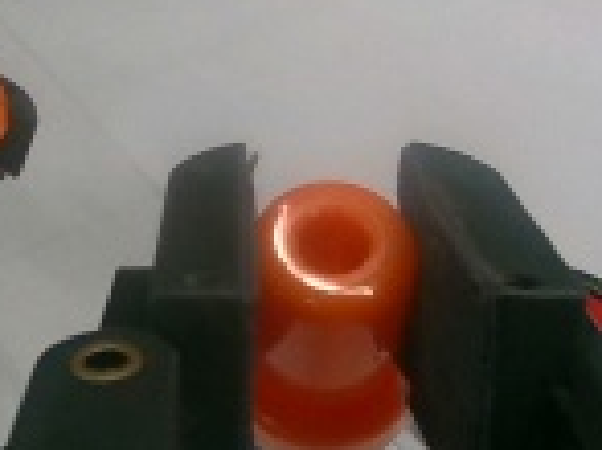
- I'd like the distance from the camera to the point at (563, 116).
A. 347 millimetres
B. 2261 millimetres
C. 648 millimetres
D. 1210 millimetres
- A
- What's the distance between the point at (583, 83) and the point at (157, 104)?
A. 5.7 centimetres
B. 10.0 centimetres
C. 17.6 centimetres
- C
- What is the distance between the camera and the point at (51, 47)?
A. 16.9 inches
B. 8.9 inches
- A
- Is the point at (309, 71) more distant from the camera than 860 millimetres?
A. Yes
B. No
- B
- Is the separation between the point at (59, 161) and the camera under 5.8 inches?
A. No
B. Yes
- A
